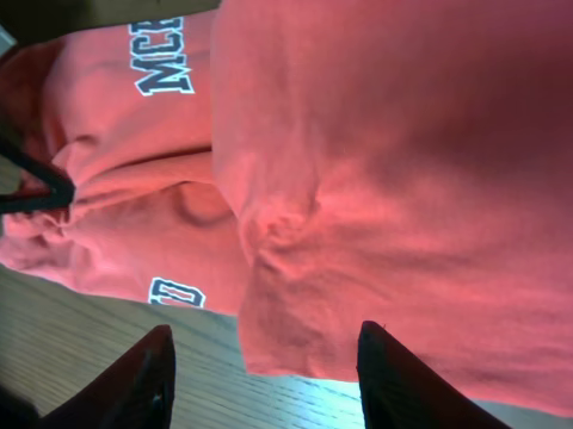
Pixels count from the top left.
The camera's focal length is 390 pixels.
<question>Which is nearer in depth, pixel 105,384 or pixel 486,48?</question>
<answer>Pixel 105,384, it seems.</answer>
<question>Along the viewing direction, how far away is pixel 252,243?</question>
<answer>About 8.3 in.</answer>
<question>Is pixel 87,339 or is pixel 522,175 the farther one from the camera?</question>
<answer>Pixel 87,339.</answer>
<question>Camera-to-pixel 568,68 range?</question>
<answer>It's 6.4 in away.</answer>
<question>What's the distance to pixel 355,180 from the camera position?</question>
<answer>Roughly 7.1 in.</answer>
